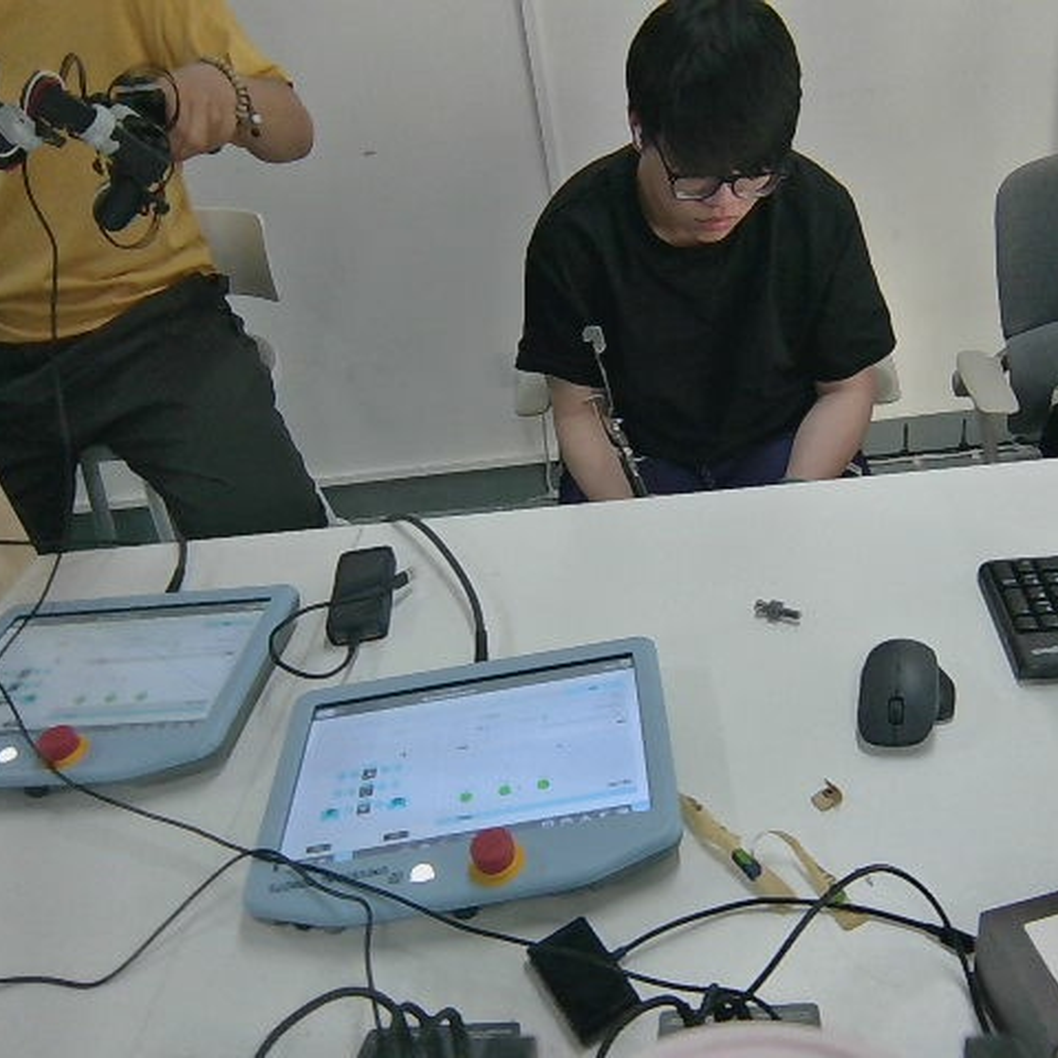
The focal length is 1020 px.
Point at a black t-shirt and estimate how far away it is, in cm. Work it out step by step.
Position in the image: (726, 331)
Endpoints: (525, 301), (889, 315)
Size in the image = √((889 − 525)² + (315 − 301)²) = 364 px
True size ≈ 48.9 cm
Distance = focal length × true size / size in the image = 1020 × 48.9 / 364 = 137.0 cm
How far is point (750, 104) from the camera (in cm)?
102.0
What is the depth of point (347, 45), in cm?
198.5
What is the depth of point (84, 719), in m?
0.701
